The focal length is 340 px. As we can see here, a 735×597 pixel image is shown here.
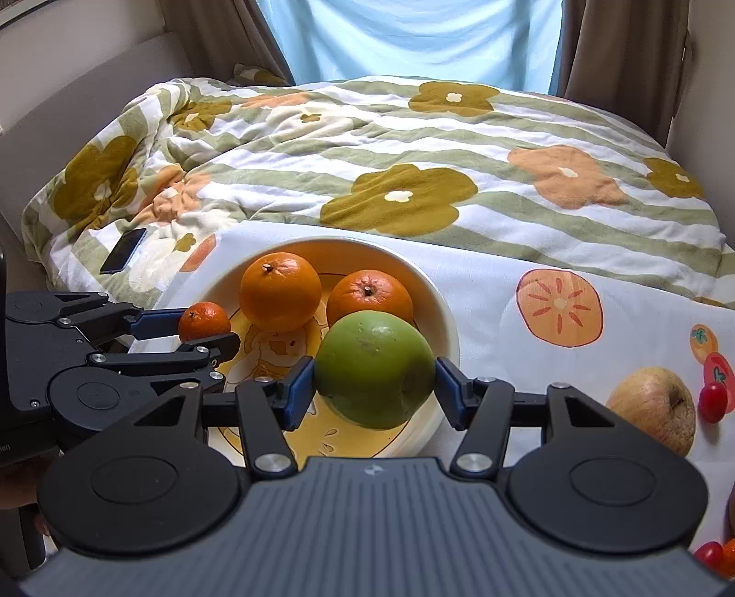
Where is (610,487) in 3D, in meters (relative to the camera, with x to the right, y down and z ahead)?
(0.043, 0.036, 0.041)

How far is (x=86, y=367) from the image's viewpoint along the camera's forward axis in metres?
0.10

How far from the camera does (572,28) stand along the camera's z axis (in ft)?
2.76

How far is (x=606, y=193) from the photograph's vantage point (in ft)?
2.04

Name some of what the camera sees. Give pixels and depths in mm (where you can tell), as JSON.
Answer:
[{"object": "fruit-printed cloth", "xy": [487, 294], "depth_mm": 268}, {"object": "cherry tomato", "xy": [712, 403]}, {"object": "big green fruit", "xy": [375, 368], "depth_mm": 115}, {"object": "tan apple", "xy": [655, 409]}]

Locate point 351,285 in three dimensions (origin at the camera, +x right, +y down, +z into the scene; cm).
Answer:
(-1.3, 0.1, 22.1)

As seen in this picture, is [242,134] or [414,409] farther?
[242,134]

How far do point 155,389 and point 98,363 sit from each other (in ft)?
0.10

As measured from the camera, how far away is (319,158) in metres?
0.79

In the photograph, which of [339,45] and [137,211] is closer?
[137,211]

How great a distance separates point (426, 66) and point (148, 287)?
1.33 metres

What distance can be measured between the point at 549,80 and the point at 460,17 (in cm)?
46.0

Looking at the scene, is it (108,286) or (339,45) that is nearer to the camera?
(108,286)

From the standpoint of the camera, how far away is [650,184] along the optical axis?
0.64m

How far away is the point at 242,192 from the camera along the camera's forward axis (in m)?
0.73

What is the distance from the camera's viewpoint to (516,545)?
0.04m

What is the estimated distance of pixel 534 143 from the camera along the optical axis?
75.2cm

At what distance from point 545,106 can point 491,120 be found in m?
0.23
